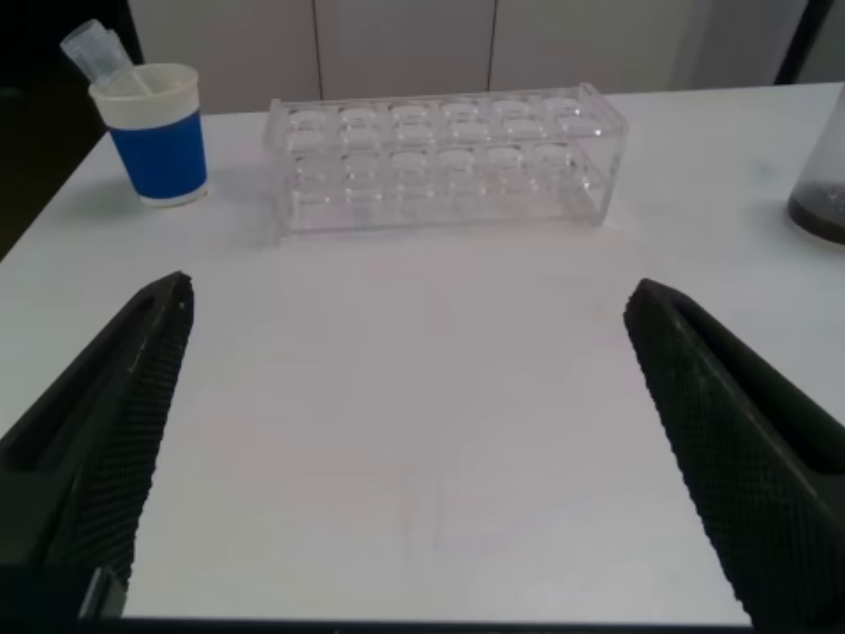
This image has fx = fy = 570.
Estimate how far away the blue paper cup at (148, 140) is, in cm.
42.8
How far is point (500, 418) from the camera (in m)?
0.282
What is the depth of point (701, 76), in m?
1.241
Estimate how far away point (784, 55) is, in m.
1.168
